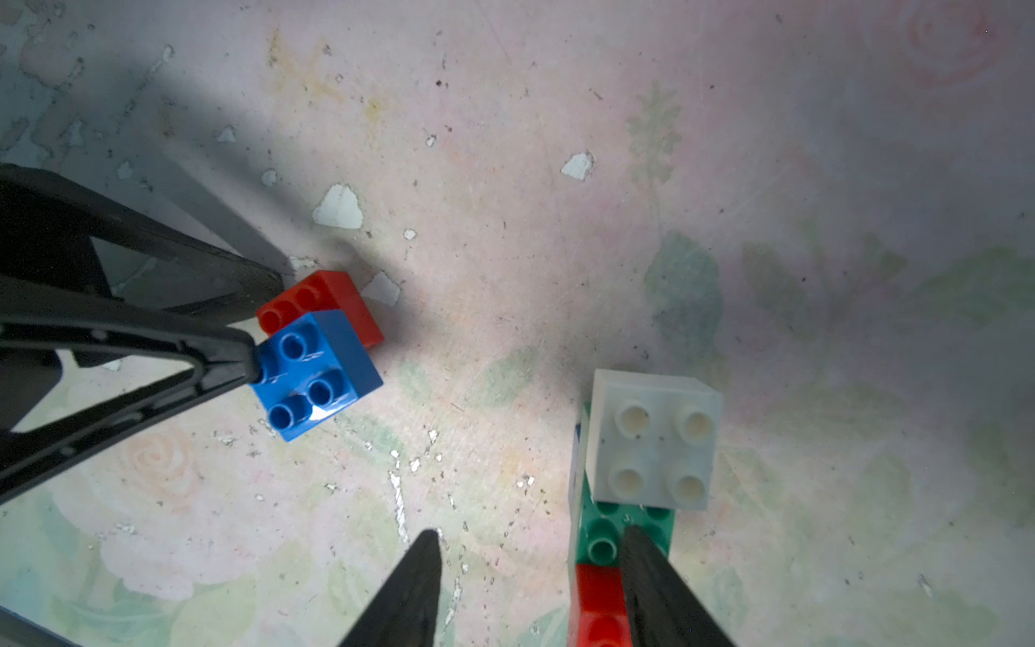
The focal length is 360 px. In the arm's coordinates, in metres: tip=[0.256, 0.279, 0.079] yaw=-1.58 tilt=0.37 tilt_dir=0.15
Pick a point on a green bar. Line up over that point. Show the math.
Green bar: pixel (601, 529)
Going straight down, the gripper lands at: (533, 440)
Offset right in the image ≈ 0.024 m
Offset up in the image ≈ -0.013 m
Image right, in the arm's axes = (cos(yaw), sin(yaw)) = (cos(-1.58), sin(-1.58)) = (-0.009, -1.000)
Image up, in the arm's axes = (-sin(yaw), cos(yaw)) = (1.000, -0.009)
Move = offset right * image right + offset up * image up = 0.024 * (-0.009, -1.000) + (-0.013) * (1.000, -0.009) = (-0.013, -0.024) m
New position = tip + move = (0.256, 0.279) + (-0.013, -0.024) = (0.243, 0.255) m
Distance to move = sqrt((-0.013)^2 + (-0.024)^2) = 0.027 m
Lined up to begin with (within 0.02 m)? 0.027 >= 0.02, so no
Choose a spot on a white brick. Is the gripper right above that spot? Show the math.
White brick: pixel (655, 442)
Going straight down, the gripper lands at: (533, 440)
Offset right in the image ≈ 0.035 m
Offset up in the image ≈ 0.023 m
Image right, in the arm's axes = (cos(yaw), sin(yaw)) = (cos(-1.58), sin(-1.58)) = (-0.009, -1.000)
Image up, in the arm's axes = (-sin(yaw), cos(yaw)) = (1.000, -0.009)
Move = offset right * image right + offset up * image up = 0.035 * (-0.009, -1.000) + 0.023 * (1.000, -0.009) = (0.023, -0.035) m
New position = tip + move = (0.256, 0.279) + (0.023, -0.035) = (0.279, 0.244) m
Distance to move = sqrt(0.023^2 + (-0.035)^2) = 0.042 m
Lined up (within 0.02 m)? 0.042 >= 0.02, so no
